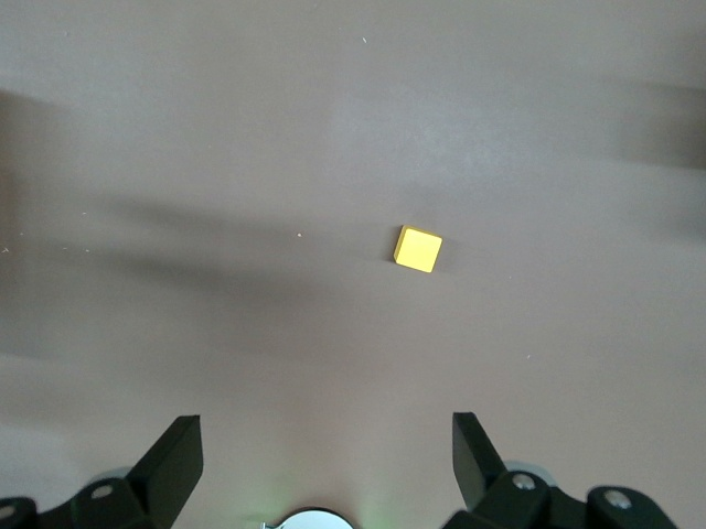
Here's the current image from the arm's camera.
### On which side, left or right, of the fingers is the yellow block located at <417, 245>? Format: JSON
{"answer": "right"}

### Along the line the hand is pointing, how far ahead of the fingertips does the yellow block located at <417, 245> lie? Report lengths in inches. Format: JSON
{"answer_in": 16.1}

